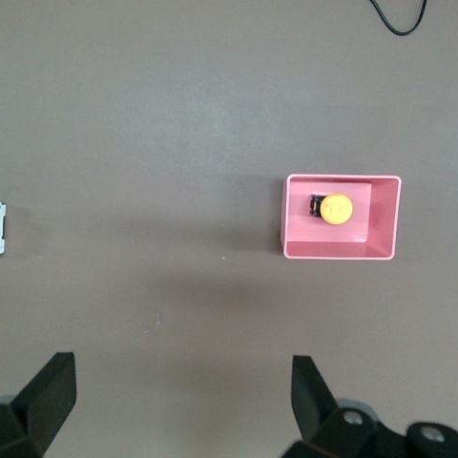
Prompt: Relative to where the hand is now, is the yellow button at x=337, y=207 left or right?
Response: It's right for the yellow button at x=337, y=207.

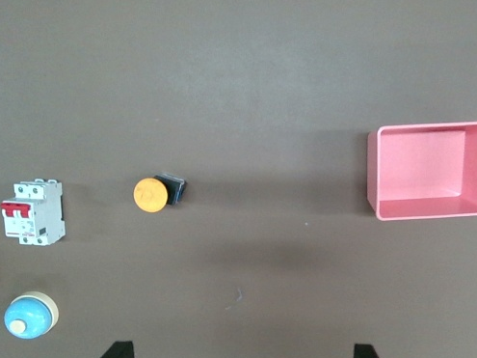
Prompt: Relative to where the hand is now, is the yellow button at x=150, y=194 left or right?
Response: It's left for the yellow button at x=150, y=194.

